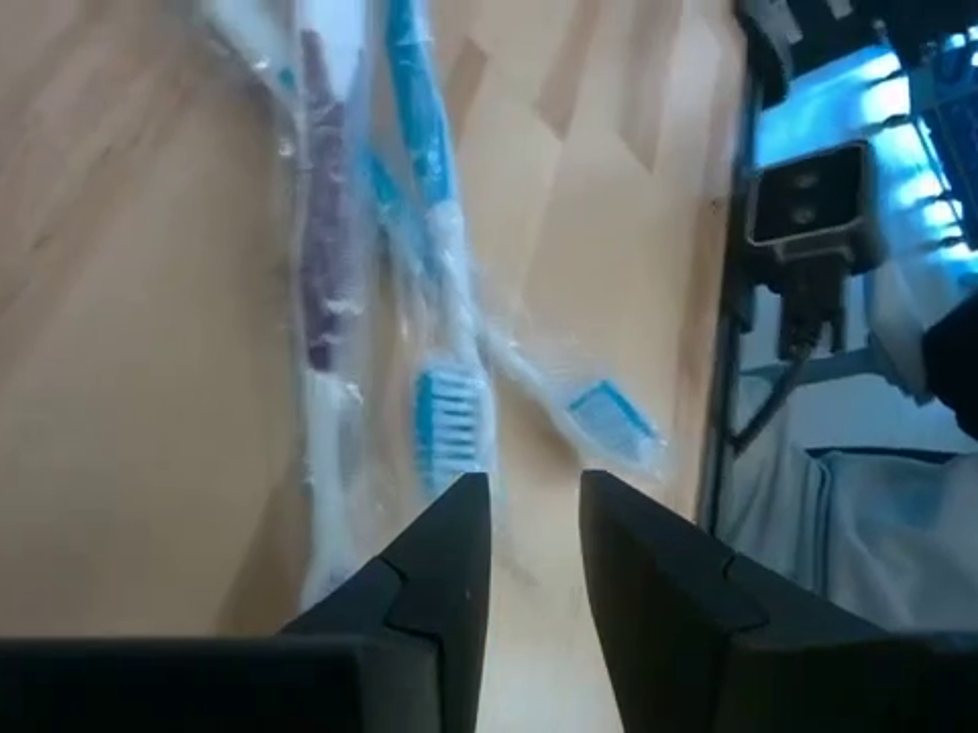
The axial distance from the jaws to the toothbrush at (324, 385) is 1.6 centimeters.
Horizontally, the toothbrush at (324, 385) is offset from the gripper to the left.
